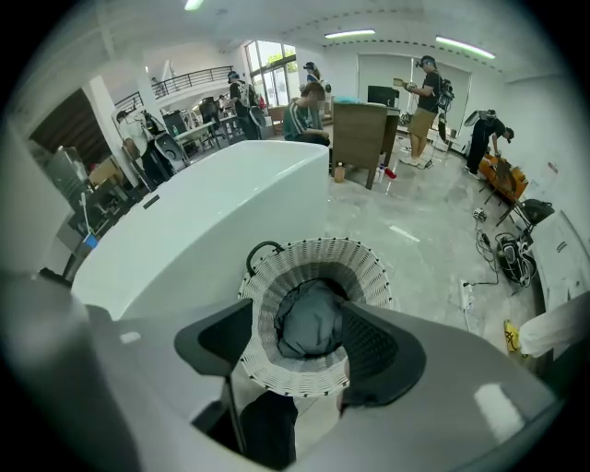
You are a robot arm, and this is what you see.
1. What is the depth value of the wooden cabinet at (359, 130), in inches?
37.0 in
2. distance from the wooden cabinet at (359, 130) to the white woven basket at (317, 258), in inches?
44.8 in
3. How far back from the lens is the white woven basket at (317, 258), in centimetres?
47.8 cm
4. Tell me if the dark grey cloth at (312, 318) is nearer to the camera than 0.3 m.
no
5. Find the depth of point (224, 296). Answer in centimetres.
38.1 cm
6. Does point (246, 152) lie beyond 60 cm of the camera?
yes
